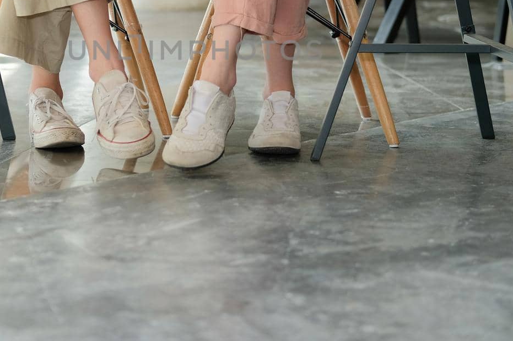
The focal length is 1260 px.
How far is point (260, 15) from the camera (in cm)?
250.5
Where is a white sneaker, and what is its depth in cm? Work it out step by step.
Location: (121, 117)
Opposite edges: (106, 72), (134, 157)
Apparent span = √((134 − 106)² + (157 − 72)²) = 89 px
Actual span ≈ 17.8 cm
Distance from the camera = focal length × actual span / apparent span = 1260 × 17.8 / 89 = 252.0 cm
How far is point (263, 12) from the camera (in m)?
2.51
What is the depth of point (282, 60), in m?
2.68
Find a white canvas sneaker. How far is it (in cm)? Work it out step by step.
Location: (200, 127)
Opposite edges: (181, 167), (219, 88)
Apparent span = √((219 − 181)² + (167 − 88)²) = 88 px
Actual span ≈ 17.2 cm
Distance from the camera = focal length × actual span / apparent span = 1260 × 17.2 / 88 = 246.3 cm
